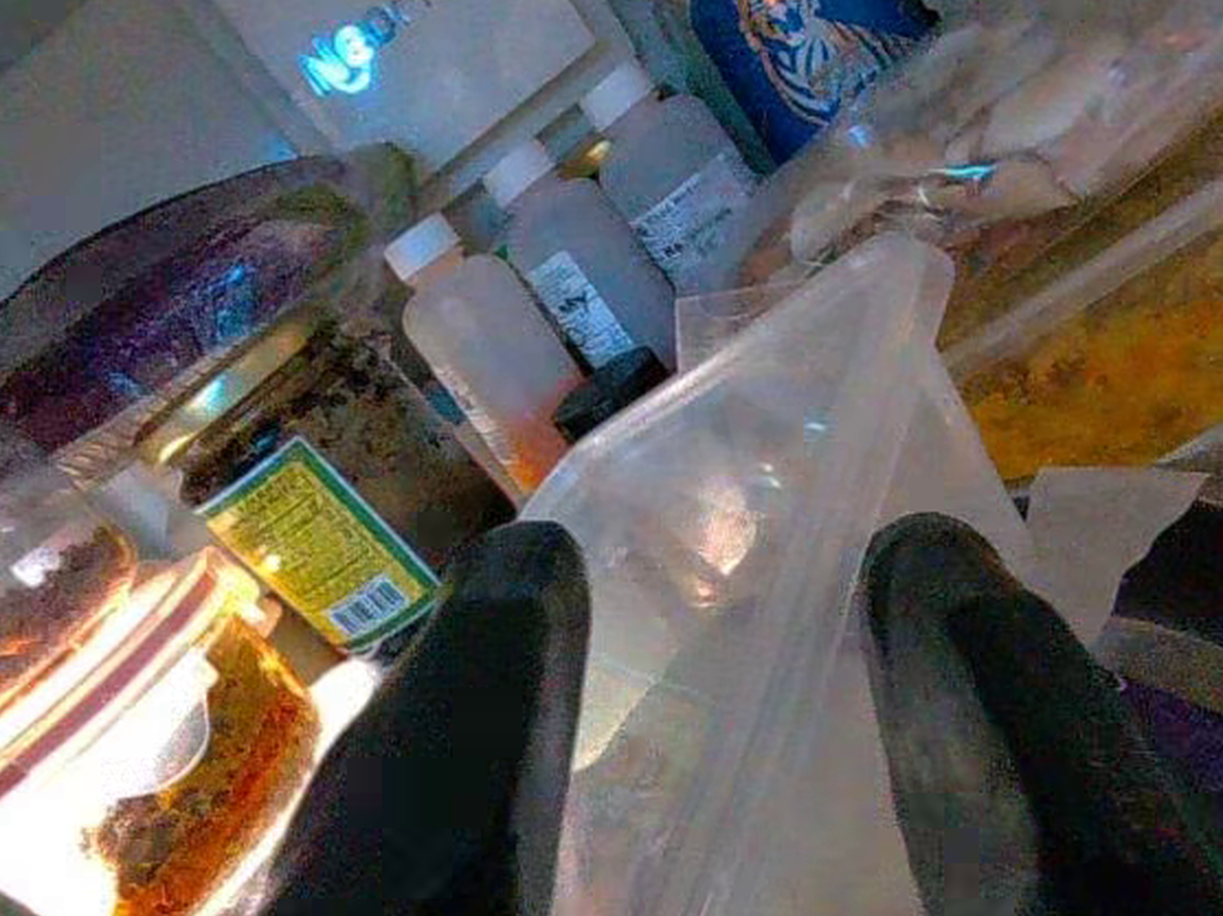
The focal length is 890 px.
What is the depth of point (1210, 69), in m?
0.170
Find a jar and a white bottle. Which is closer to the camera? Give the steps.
Jar: at (319, 466), depth ≈ 21.9 cm
White bottle: at (591, 275), depth ≈ 29.5 cm
Comparison: 21.9 < 29.5
Closer to the camera: jar
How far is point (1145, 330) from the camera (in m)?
0.190
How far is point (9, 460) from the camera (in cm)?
22.9
